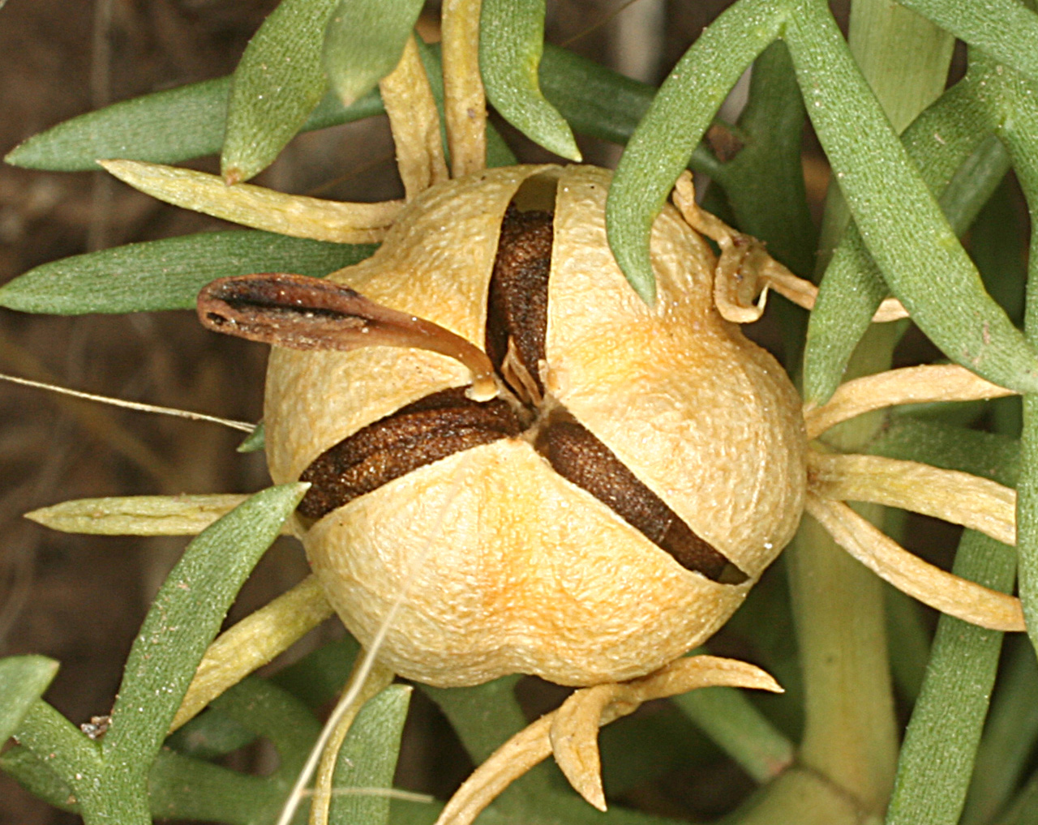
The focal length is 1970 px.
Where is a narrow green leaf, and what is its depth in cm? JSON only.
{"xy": [208, 117], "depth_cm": 4.4}
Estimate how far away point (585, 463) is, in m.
0.035
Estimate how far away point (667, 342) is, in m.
0.036
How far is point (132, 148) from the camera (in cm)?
4.3
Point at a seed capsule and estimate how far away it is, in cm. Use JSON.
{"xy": [544, 461], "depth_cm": 3.4}
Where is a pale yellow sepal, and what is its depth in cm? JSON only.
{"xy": [259, 203], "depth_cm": 3.9}
